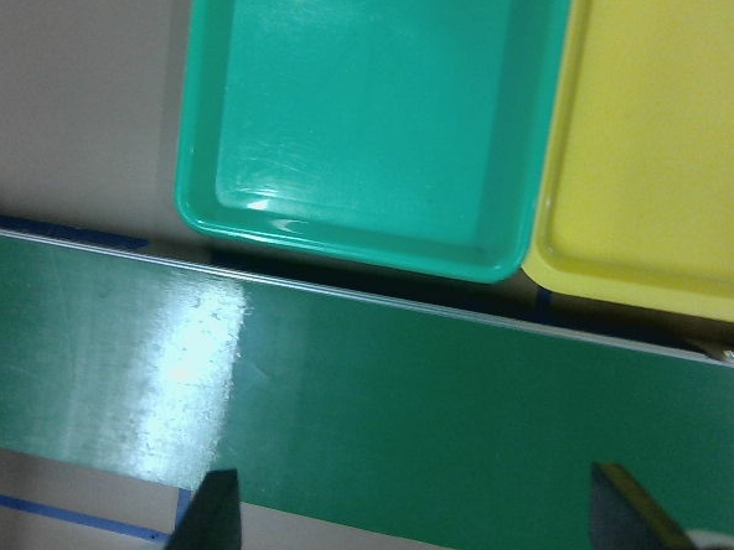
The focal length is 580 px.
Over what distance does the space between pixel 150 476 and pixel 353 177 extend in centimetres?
24.4

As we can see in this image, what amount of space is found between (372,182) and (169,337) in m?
0.172

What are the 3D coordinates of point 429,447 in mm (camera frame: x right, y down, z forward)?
(38, 106, 354)

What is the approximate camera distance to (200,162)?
0.393 m

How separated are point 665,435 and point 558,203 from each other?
0.158 meters

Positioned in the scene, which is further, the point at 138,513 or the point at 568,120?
the point at 138,513

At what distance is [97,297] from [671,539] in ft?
1.152

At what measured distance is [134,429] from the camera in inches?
14.91

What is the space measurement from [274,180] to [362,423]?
0.183m

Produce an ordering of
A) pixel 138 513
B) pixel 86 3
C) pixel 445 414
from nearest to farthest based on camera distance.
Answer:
1. pixel 445 414
2. pixel 86 3
3. pixel 138 513

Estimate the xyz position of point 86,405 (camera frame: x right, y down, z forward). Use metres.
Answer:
(-0.185, 0.086, 0.381)

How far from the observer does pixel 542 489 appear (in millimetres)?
346

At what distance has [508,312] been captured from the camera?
1.333 ft

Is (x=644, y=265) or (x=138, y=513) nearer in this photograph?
(x=644, y=265)

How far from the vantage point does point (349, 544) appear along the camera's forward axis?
0.442 m

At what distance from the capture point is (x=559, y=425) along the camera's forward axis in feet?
1.116

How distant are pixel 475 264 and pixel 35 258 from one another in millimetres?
288

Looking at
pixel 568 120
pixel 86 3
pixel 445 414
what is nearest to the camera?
pixel 445 414

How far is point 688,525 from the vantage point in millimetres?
337

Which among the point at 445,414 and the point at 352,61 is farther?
the point at 352,61

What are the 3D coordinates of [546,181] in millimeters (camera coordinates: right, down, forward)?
(119, -62, 383)

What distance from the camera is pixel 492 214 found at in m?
0.395

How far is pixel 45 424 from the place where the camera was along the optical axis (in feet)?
1.267
